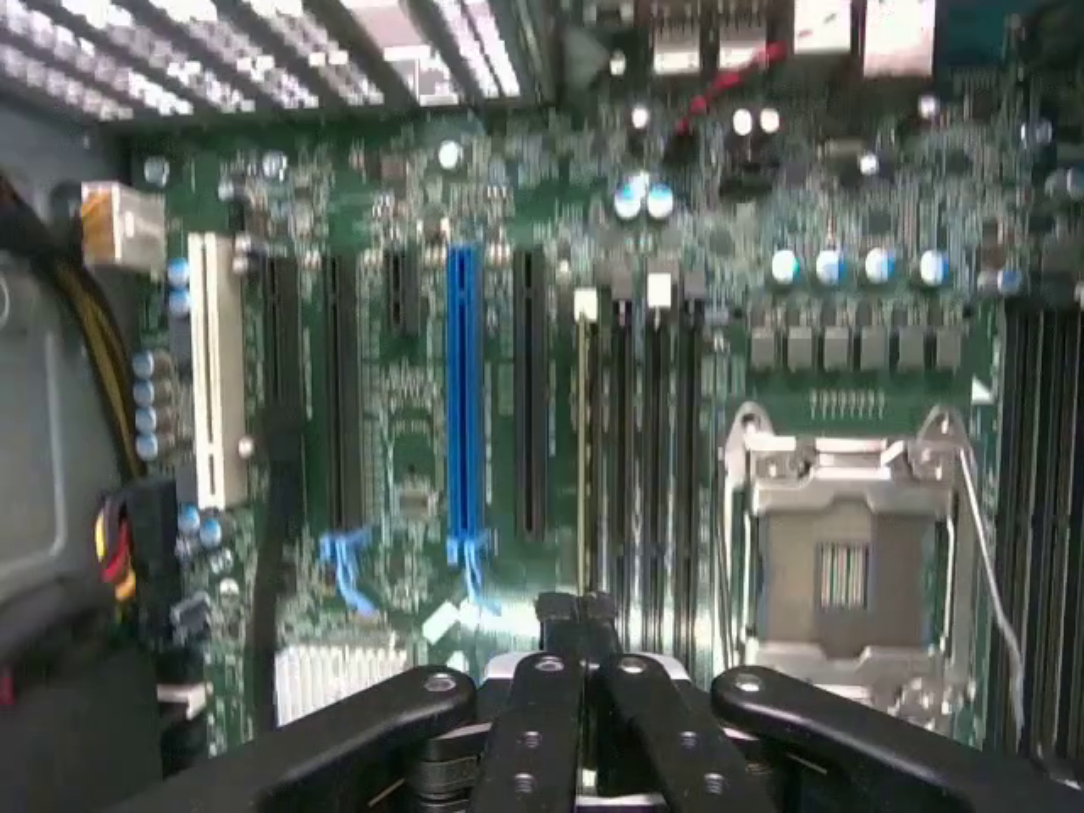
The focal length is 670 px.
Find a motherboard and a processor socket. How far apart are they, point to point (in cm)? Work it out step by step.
Motherboard: at (471, 363), depth: about 20.4 cm
Processor socket: at (849, 532), depth: about 19.9 cm
Difference in the image plane: about 12.5 cm
Depth difference = 20.4 - 19.9 = 0.5 cm
Total distance = sqrt(difference in the image plane^2 + depth difference^2) = sqrt(12.5^2 + 0.5^2) = 12.5 cm
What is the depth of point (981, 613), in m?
0.197
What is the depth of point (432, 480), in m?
0.217
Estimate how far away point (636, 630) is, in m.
0.209
